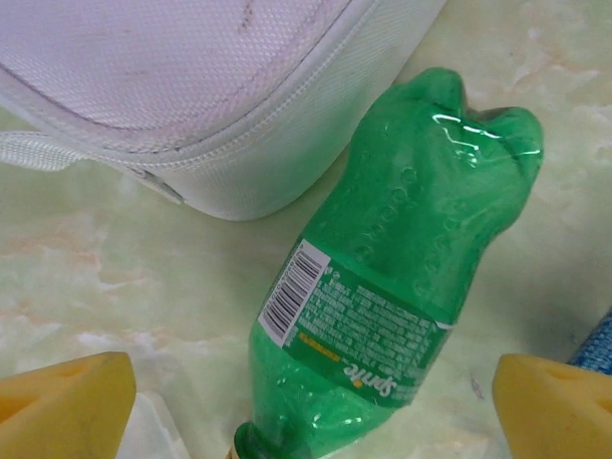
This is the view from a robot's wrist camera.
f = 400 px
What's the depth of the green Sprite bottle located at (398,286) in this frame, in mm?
around 112 millimetres
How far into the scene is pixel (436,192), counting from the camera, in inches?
around 4.5 inches
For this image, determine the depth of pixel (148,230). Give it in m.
around 0.180 metres
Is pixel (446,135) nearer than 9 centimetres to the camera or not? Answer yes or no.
no
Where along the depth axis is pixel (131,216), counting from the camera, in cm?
around 18.2 centimetres
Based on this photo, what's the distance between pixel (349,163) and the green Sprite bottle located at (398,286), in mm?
around 45 millimetres
